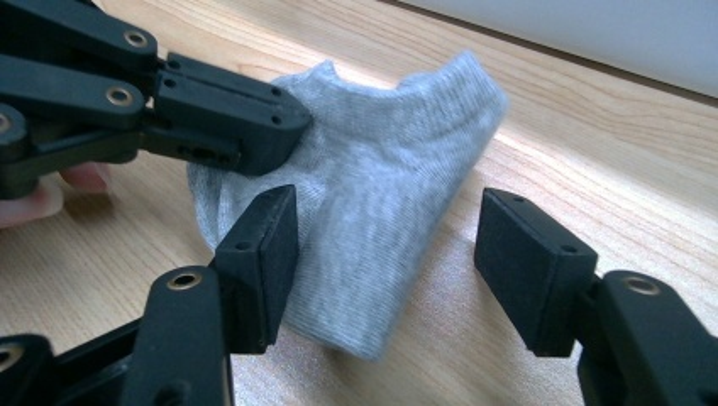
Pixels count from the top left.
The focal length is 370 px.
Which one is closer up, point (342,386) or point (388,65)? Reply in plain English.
Should be point (342,386).

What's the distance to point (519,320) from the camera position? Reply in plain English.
The camera is 7.3 centimeters from point (519,320).

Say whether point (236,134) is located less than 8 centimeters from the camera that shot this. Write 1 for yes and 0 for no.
0

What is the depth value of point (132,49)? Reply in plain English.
About 9.0 centimeters from the camera.

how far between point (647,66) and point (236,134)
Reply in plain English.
Just about 13.9 centimeters.

